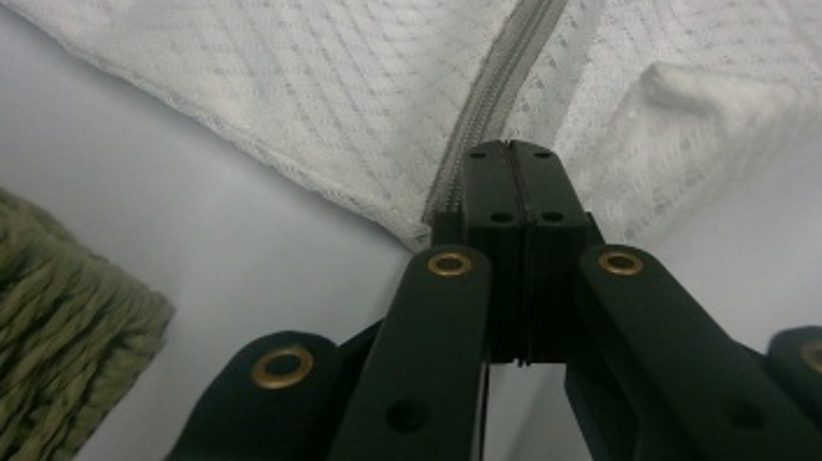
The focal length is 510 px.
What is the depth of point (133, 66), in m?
0.127
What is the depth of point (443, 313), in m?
0.064
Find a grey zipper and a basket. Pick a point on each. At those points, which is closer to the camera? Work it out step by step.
Grey zipper: at (529, 45), depth: about 12.4 cm
Basket: at (40, 324), depth: about 7.8 cm
Depths: 7.8 < 12.4
Answer: basket
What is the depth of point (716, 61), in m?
0.127
